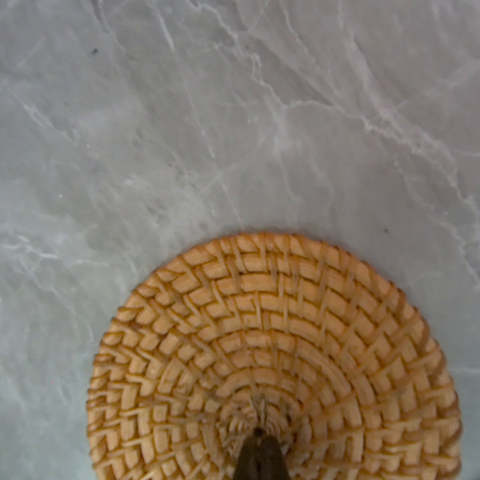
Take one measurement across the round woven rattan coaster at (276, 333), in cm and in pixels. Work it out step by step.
True span ≈ 10.6 cm
Edge pixels: (87, 401), (459, 401)
Span in pixels = 459 - 87 = 372 px
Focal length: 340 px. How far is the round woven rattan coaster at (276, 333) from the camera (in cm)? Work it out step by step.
Depth = focal length · true span / span in pixels = 340 · 10.6 / 372 = 9.7 cm
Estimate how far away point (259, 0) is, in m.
0.096
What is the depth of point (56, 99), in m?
0.103
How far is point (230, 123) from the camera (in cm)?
9.8
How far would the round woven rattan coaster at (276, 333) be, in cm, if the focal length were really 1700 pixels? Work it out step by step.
Depth = focal length · true span / span in pixels = 1700 · 10.6 / 372 = 48.4 cm
